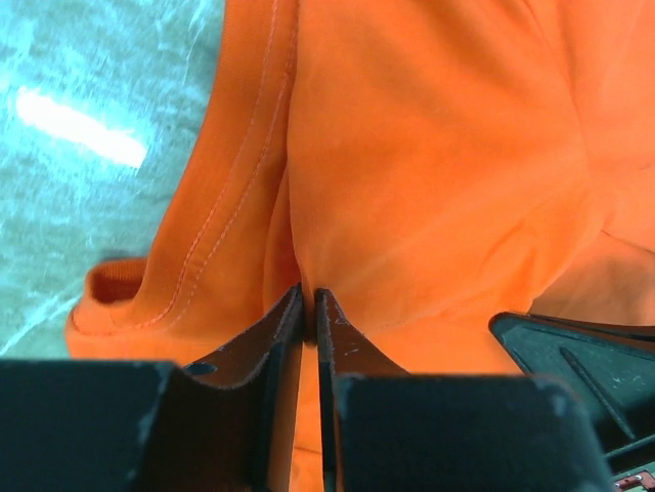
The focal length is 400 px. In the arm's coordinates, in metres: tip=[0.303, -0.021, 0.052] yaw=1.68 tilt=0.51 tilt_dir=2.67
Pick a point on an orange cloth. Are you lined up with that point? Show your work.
Orange cloth: pixel (440, 161)
Going straight down, the gripper lands at: (301, 277)
Gap right in the image ≈ 0.065 m
Gap up in the image ≈ 0.040 m
Image right, in the arm's axes = (cos(yaw), sin(yaw)) = (cos(1.68), sin(1.68)) = (-0.109, 0.994)
Image up, in the arm's axes = (-sin(yaw), cos(yaw)) = (-0.994, -0.109)
Move = gap right × image right + gap up × image up = 0.065 × (-0.109, 0.994) + 0.040 × (-0.994, -0.109) = (-0.047, 0.060) m
Goal = tip + move = (0.303, -0.021) + (-0.047, 0.060) = (0.256, 0.039) m
Length of the move = √((-0.047)² + 0.060²) = 0.076 m
Lined up (within 0.02 m)? 0.076 ≥ 0.02, so no
